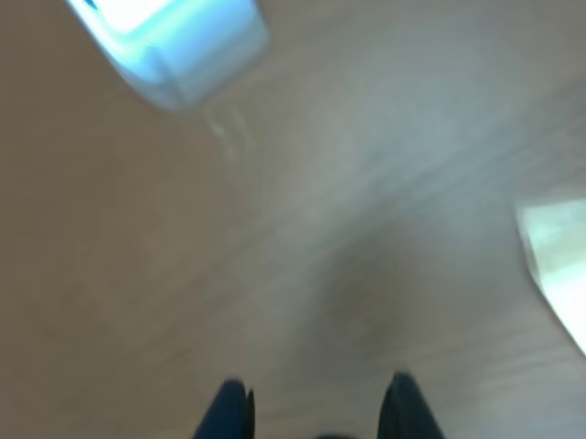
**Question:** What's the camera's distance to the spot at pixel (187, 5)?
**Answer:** 28.2 centimeters

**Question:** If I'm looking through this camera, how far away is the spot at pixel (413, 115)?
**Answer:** 31.1 centimeters

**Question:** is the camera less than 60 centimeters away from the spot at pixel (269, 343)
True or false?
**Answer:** true

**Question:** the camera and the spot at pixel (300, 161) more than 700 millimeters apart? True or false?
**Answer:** false

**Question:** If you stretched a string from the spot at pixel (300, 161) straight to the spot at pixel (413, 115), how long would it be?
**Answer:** 7.6 centimeters

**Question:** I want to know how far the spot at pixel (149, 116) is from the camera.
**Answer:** 34.6 centimeters

